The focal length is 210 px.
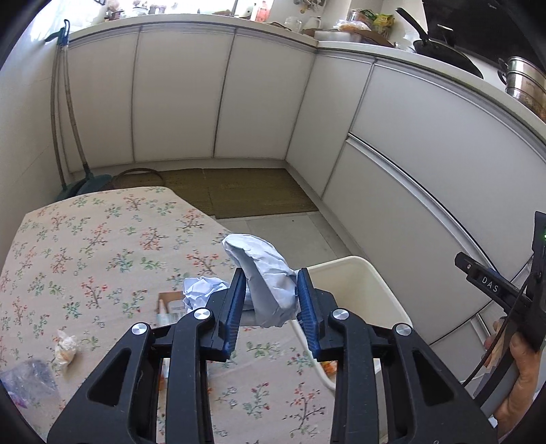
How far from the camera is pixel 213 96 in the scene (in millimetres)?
772

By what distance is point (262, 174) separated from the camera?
1.131 meters

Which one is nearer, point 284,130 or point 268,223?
point 268,223

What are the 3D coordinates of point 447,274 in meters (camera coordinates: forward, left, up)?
(0.409, -0.471, -0.136)

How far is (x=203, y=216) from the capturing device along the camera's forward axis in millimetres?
429

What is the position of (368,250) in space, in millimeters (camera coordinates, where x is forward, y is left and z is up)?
(687, -338, -97)

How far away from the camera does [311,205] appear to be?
1021 mm

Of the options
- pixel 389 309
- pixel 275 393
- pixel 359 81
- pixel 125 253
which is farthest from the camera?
pixel 359 81

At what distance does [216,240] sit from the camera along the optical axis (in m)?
0.386

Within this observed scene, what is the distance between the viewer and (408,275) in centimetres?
53.4

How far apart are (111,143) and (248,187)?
0.715 meters

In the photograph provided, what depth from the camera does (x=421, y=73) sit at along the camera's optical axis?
1.233 feet

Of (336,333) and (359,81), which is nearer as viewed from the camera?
(336,333)

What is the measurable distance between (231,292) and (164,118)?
0.933 metres

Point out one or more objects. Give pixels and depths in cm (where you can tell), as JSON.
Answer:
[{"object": "crumpled wrapper", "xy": [67, 345]}, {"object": "white trash bin", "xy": [358, 273], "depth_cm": 42.9}, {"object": "small carton", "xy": [169, 306], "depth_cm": 23.3}, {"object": "mop", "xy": [68, 137]}, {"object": "clear plastic bag", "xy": [27, 379]}, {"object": "brown mat", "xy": [239, 191], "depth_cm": 96.3}]

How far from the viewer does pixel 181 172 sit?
3.177ft

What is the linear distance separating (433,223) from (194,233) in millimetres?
591

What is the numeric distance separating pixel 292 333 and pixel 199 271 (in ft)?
0.565
